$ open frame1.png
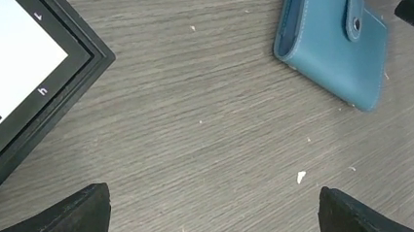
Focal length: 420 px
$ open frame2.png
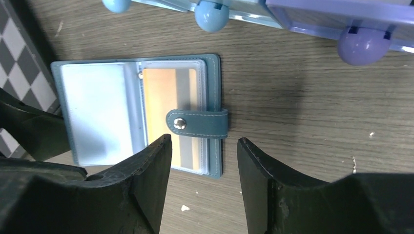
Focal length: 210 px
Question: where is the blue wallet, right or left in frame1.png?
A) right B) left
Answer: A)

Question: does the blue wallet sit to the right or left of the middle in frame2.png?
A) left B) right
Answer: A)

